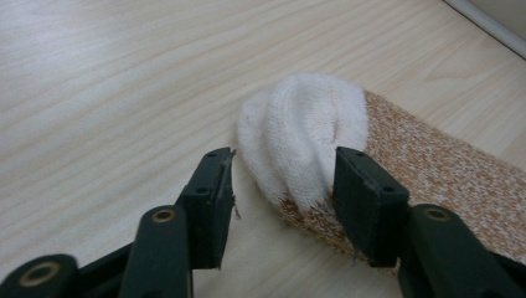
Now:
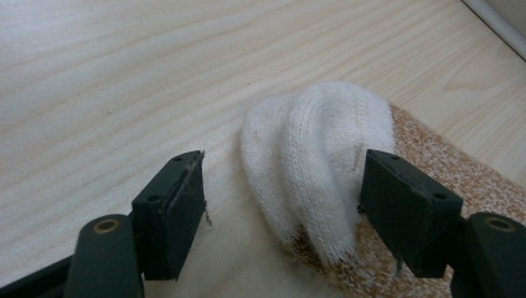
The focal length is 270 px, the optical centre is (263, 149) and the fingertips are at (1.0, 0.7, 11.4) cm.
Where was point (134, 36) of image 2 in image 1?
[151, 53]
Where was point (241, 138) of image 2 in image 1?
[236, 124]
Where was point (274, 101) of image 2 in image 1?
[264, 94]
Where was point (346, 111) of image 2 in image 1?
[322, 95]
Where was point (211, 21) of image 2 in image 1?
[213, 37]
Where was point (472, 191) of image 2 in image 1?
[442, 160]
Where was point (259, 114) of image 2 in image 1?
[252, 105]
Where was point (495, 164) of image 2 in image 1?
[480, 142]
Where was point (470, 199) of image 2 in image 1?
[441, 166]
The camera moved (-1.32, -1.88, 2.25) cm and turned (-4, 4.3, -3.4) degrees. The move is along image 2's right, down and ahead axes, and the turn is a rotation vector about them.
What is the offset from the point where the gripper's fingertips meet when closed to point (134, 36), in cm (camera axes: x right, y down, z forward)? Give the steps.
In image 1: (151, 53)
Lens distortion: small
Without the rotation = (151, 53) rotated by (4, -4.3, 3.4) degrees = (130, 20)
Disparity in y = 20 - 36 = -16 px
Pixels from centre = 20 - 149 = -129 px
Depth = (focal length * move down - pixels from centre * move ahead) / disparity = (270 * (-1.88) - (-129) * 2.25) / (-16) = (-507.6 - (-290.25)) / (-16) = -217.35 / (-16) = 13.6 cm
Right of the camera = (x - centre x) * depth / focal length = (134 - 263) * 13.6 / 270 = -6.5 cm
Down from the camera = (y - centre y) * depth / focal length = (36 - 149) * 13.6 / 270 = -5.7 cm
From the fingertips = (right, down, depth) - fingertips = (-6.5, -5.7, 13.6) - (1.0, 0.7, 11.4) = (-7.5, -6.4, 2.2) cm
Between the fingers? no
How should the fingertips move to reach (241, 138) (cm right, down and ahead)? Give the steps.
In image 1: (236, 124)
Lens distortion: small
Without the rotation = (236, 124) rotated by (4, -4.3, 3.4) degrees = (217, 102)
Disparity in y = 102 - 138 = -36 px
Pixels from centre = 102 - 149 = -47 px
Depth = (focal length * move down - pixels from centre * move ahead) / disparity = (270 * (-1.88) - (-47) * 2.25) / (-36) = (-507.6 - (-105.75)) / (-36) = -401.85 / (-36) = 11.2 cm
Right of the camera = (x - centre x) * depth / focal length = (241 - 263) * 11.2 / 270 = -0.9 cm
Down from the camera = (y - centre y) * depth / focal length = (138 - 149) * 11.2 / 270 = -0.5 cm
From the fingertips = (right, down, depth) - fingertips = (-0.9, -0.5, 11.2) - (1.0, 0.7, 11.4) = (-1.9, -1.2, -0.2) cm
Between the fingers? maybe
